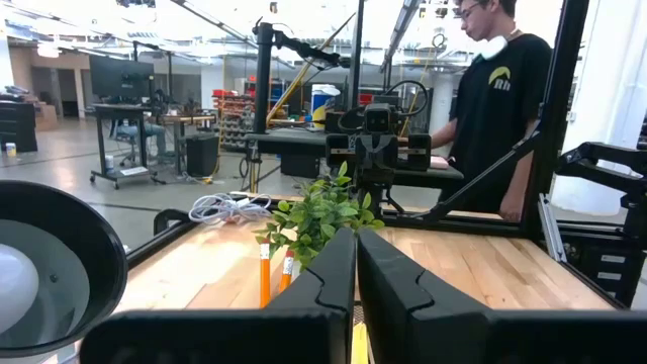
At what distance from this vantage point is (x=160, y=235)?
24.86 inches

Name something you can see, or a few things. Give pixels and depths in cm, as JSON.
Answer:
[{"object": "person", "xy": [496, 101], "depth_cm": 93.4}]

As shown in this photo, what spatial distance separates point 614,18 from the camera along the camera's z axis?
284.9 cm

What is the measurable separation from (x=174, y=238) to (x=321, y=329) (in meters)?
0.687

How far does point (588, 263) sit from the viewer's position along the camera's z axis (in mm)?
729

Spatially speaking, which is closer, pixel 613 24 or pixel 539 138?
pixel 539 138

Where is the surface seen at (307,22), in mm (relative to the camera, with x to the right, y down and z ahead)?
(-258, -2238, 4490)

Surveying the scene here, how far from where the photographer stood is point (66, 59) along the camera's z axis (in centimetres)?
456.5

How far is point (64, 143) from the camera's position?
470.7 centimetres

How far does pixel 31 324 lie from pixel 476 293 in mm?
542

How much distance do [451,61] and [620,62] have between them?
183.6 cm

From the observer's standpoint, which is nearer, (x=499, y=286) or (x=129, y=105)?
(x=499, y=286)

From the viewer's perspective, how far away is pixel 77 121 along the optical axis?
188.40 inches

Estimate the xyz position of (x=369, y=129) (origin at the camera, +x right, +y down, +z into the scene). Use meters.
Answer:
(0.073, -0.094, 0.560)

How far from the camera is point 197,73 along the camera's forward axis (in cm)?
468.9

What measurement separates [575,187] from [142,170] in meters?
4.829

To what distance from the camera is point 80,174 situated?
4.076 meters

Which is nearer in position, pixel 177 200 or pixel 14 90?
pixel 177 200
